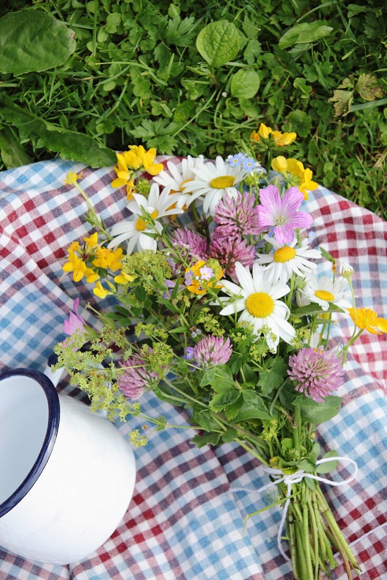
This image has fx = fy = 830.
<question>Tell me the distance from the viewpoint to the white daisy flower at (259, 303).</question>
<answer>Maybe 50.1 centimeters.</answer>
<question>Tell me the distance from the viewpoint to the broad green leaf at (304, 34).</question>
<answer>Maybe 61.4 centimeters.</answer>
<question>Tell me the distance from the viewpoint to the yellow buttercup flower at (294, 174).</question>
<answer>Maybe 54.8 centimeters.</answer>
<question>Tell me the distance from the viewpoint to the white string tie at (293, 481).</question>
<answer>Maybe 54.5 centimeters.</answer>
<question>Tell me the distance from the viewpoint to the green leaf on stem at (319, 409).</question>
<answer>Maybe 52.7 centimeters.</answer>
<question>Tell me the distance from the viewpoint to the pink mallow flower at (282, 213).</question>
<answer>Maybe 49.8 centimeters.</answer>
